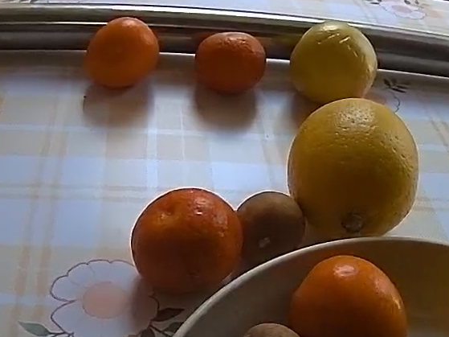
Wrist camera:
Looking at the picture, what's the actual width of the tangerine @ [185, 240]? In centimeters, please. 3.8cm
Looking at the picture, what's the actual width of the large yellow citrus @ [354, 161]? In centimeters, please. 5.1cm
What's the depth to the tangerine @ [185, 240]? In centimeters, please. 20.0cm
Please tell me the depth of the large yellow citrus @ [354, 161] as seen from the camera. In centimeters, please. 22.0cm
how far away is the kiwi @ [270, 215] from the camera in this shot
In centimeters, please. 22.3cm
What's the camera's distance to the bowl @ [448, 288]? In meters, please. 0.218m
